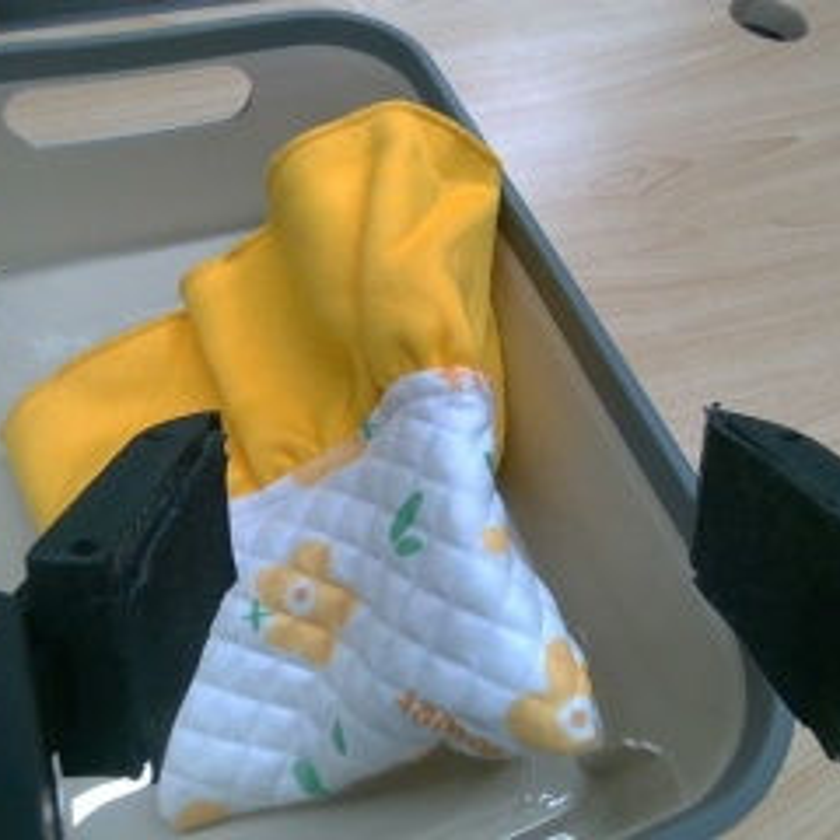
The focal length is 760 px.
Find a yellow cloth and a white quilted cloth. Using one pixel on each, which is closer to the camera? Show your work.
Yellow cloth: pixel (341, 306), depth ≈ 19.4 cm
White quilted cloth: pixel (393, 649), depth ≈ 17.0 cm
Comparison: 17.0 < 19.4
Answer: white quilted cloth
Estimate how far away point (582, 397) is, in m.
0.202
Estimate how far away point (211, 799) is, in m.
0.191
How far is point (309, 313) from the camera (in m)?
0.207
